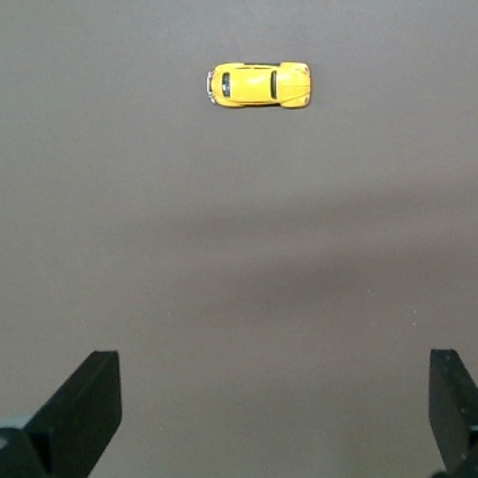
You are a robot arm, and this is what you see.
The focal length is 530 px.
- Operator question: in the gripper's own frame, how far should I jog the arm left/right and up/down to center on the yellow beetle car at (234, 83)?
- To line the gripper up with the yellow beetle car at (234, 83) in its own frame, it should move 6.9 cm left and 11.1 cm up.
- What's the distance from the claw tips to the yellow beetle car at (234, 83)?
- About 41.5 cm from the yellow beetle car at (234, 83).
